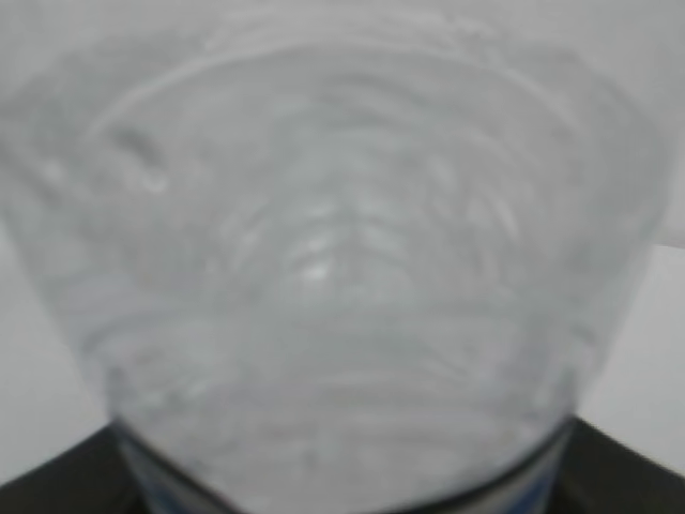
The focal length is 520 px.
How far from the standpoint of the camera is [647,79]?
33.4cm

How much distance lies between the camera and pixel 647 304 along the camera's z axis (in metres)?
0.34

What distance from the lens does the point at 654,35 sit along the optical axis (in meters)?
0.32

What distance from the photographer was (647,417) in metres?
0.27

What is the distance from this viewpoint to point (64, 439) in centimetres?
25.3

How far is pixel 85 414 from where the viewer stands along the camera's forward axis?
0.868 ft

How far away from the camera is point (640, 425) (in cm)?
26.2

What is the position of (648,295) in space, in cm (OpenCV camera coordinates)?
(19.6, 3.7, 34.2)

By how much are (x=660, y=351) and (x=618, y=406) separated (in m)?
0.06

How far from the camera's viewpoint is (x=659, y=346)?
12.02 inches

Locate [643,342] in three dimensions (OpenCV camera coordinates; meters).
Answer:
(0.173, 0.061, 0.308)

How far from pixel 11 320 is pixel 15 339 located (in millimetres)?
19

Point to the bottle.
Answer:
(333, 269)
